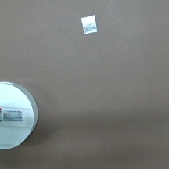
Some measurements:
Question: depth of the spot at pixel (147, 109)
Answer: 547 mm

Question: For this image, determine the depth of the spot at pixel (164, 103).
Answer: 545 mm

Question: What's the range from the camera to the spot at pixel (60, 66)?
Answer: 545 mm

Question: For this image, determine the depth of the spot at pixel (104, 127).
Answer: 552 mm

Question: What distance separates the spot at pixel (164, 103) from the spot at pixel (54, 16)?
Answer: 250 mm

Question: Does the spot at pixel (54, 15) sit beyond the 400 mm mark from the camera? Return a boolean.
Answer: true

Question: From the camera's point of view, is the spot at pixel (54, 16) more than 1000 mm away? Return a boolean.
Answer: false

